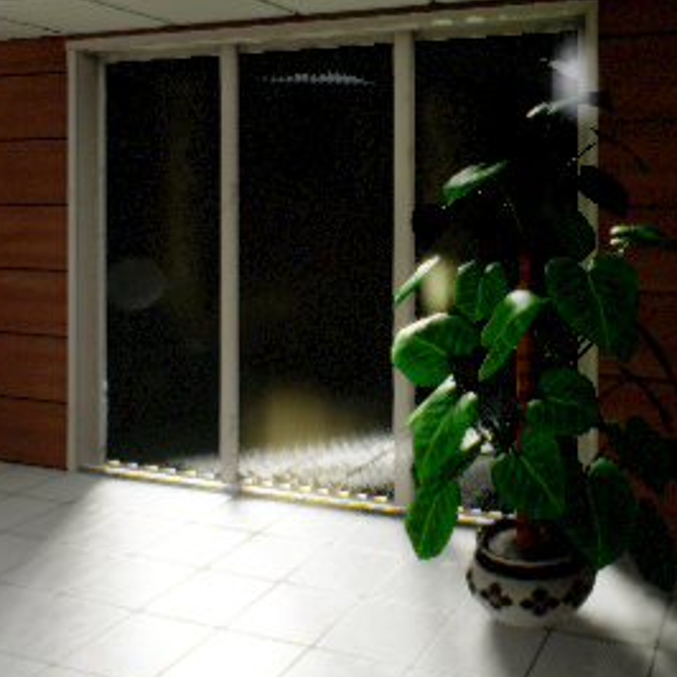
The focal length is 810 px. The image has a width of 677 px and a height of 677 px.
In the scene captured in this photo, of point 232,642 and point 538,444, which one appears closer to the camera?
point 538,444

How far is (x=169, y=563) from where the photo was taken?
515 centimetres

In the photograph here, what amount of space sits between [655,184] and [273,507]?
3.29 metres

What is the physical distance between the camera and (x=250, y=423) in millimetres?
6256

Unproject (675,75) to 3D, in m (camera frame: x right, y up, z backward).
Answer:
(1.91, 1.49, -4.20)

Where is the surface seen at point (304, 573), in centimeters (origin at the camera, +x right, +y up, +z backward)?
(-13, -124, -487)

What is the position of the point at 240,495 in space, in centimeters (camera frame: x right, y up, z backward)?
(-61, -102, -616)

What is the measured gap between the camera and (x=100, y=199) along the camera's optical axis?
6.64 metres

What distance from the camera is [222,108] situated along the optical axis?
19.4 ft

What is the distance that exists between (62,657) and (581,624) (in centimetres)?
237

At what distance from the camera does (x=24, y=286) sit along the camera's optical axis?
692 cm

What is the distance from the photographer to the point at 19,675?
4.15 metres

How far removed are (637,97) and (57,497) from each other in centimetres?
474

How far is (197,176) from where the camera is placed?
6.18 meters

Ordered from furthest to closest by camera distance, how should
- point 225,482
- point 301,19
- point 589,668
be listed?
point 225,482, point 301,19, point 589,668

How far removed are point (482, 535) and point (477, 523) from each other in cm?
106

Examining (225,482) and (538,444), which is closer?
(538,444)

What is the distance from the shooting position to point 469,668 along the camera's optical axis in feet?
12.5

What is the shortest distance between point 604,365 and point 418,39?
241 centimetres

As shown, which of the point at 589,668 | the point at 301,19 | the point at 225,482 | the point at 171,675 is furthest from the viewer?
the point at 225,482

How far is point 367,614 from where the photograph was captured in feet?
14.3

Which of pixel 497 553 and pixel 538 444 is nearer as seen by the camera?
pixel 538 444

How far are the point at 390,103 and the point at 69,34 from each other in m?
2.67
